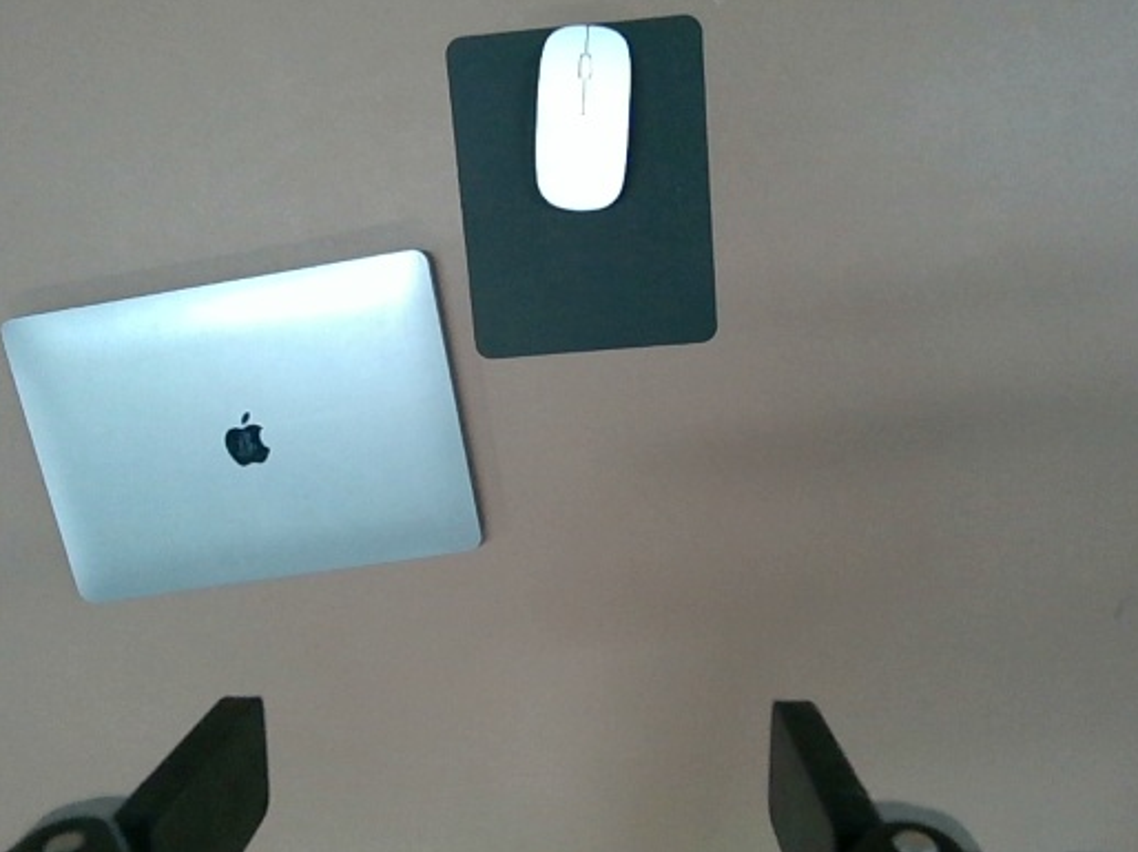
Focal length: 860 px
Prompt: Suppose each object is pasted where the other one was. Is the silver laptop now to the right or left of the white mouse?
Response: right

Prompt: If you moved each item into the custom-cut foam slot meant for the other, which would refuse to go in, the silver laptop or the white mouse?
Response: the silver laptop

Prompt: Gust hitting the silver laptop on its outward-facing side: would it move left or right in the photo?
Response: right

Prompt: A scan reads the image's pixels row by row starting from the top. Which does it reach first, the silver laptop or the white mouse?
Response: the white mouse

